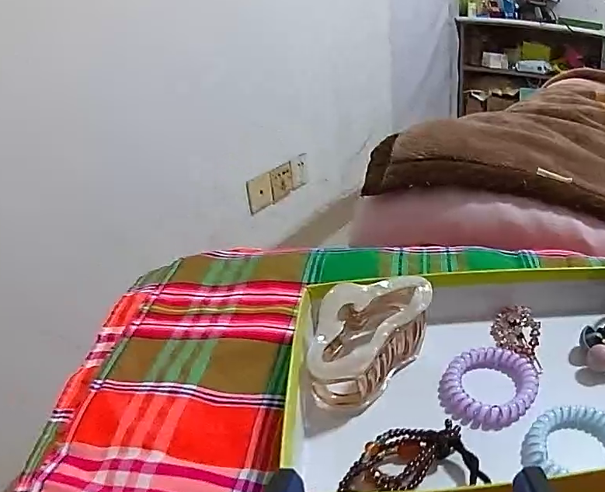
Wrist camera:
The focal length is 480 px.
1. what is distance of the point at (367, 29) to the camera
approx. 1538 millimetres
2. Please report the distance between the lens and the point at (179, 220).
approx. 1071 millimetres
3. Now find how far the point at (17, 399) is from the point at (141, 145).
approx. 552 millimetres
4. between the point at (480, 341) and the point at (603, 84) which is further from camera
the point at (603, 84)
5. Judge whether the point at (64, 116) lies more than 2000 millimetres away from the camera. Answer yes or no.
no
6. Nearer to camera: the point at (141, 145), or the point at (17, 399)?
the point at (17, 399)
